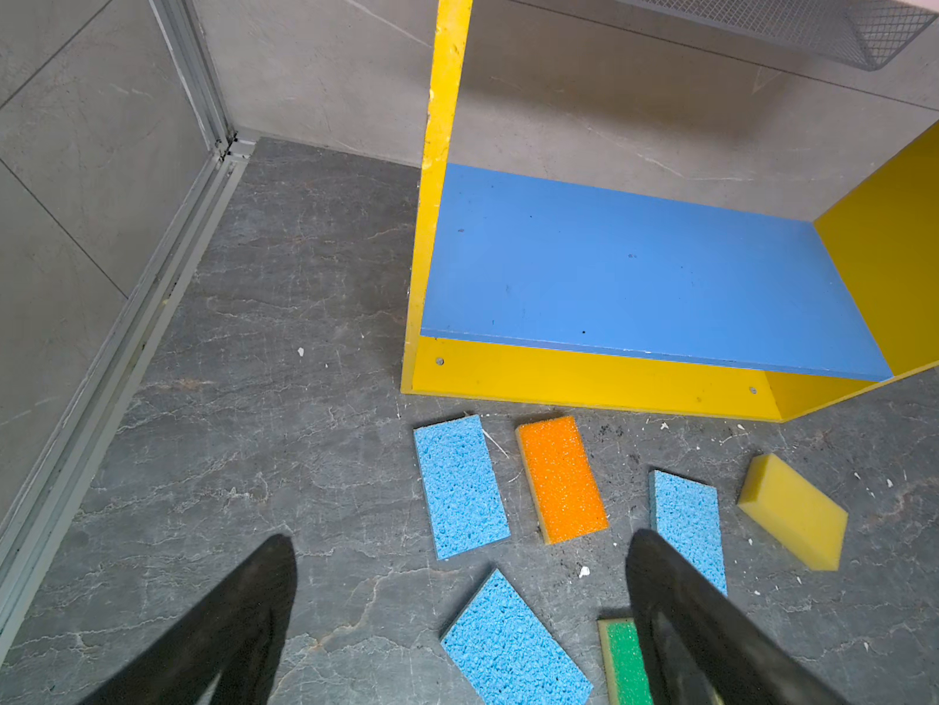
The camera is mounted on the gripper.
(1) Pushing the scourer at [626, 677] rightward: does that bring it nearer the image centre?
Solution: no
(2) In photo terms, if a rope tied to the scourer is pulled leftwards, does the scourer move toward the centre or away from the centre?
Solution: toward the centre
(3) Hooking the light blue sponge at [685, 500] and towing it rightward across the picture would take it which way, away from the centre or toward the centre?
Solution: away from the centre
